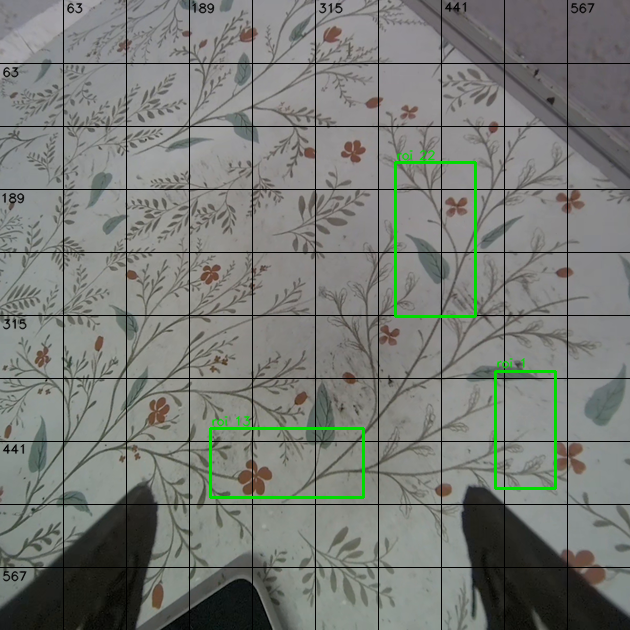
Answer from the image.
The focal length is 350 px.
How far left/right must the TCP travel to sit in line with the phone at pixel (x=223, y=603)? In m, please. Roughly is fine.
0.05 meters left.
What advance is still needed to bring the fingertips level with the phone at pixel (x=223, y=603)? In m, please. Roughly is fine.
Approx. 0.04 meters.
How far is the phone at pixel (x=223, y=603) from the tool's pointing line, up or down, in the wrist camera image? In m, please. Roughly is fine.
0.13 meters down.
